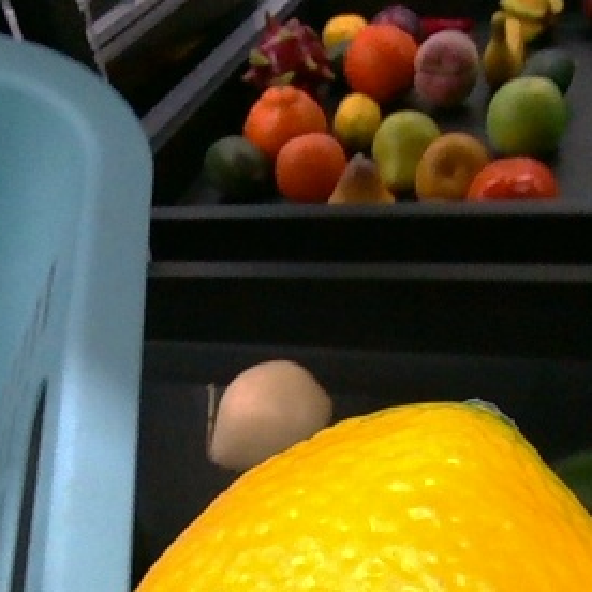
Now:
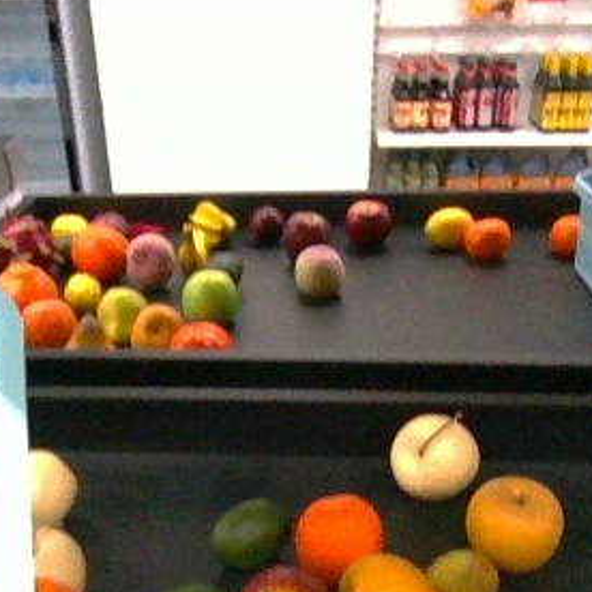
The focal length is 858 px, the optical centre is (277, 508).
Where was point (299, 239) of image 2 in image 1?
out of view
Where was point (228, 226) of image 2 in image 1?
[553, 9]
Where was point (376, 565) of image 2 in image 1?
out of view
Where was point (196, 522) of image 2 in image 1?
hidden
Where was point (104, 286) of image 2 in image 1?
[383, 110]
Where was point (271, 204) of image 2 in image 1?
out of view
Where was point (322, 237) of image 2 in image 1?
out of view
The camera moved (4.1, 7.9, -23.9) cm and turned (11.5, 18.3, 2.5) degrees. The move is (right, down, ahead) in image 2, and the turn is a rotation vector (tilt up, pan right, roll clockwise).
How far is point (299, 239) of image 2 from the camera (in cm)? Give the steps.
Same point in image 1: out of view, so can't triangulate
Depth ~ 146.4 cm
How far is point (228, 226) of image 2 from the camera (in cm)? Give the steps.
Same point in image 1: (553, 9)
Lens distortion: too large to triangulate
Depth ~ 153.0 cm
